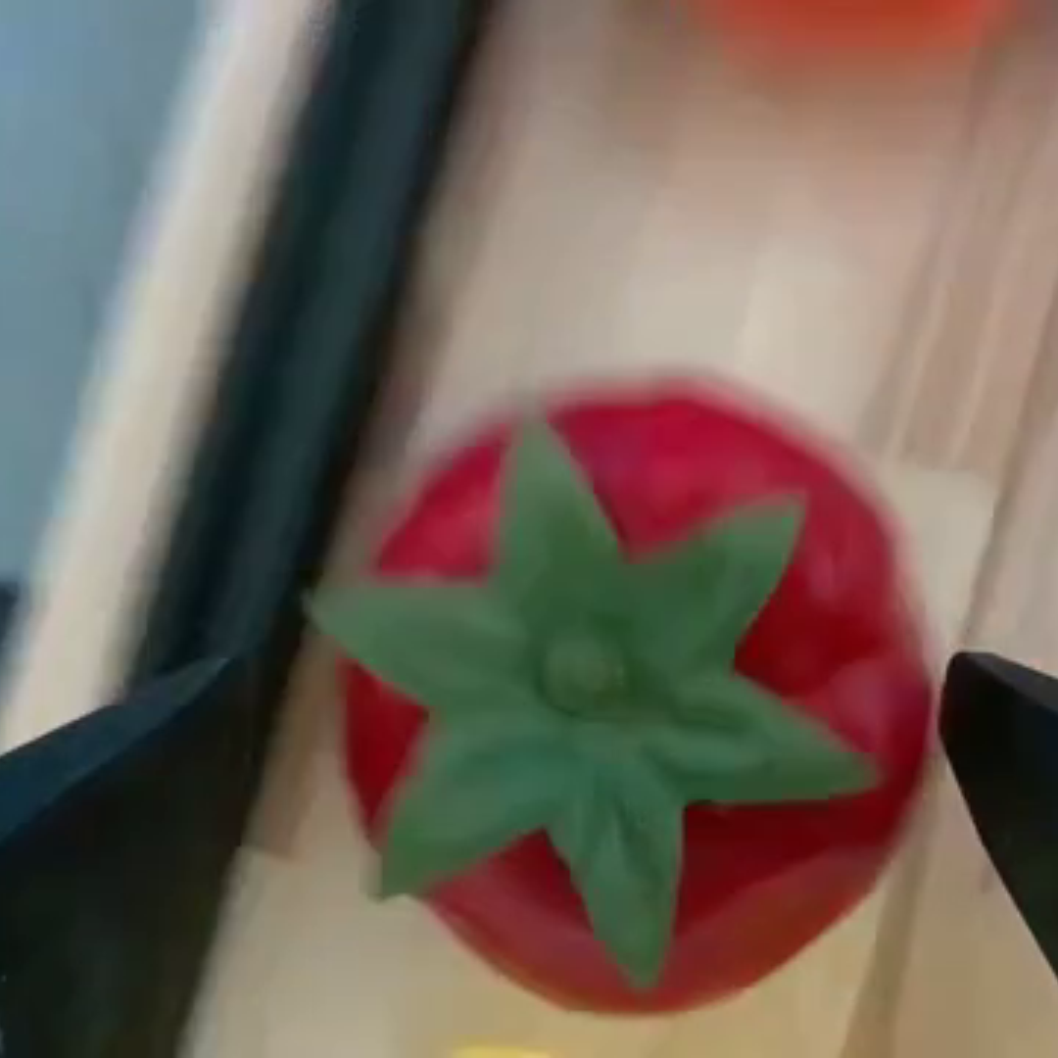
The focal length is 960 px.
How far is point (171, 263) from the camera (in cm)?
14.7
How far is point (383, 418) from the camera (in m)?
0.152
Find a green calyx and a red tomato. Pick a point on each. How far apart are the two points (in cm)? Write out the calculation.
Green calyx: at (601, 721), depth: about 8.4 cm
Red tomato: at (680, 456), depth: about 9.1 cm
Gap across the image: about 2.5 cm
Depth gap = 9.1 - 8.4 = 0.7 cm
Straight-line distance = sqrt(gap across the image^2 + depth gap^2) = sqrt(2.5^2 + 0.7^2) = 2.6 cm
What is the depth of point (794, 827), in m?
0.086
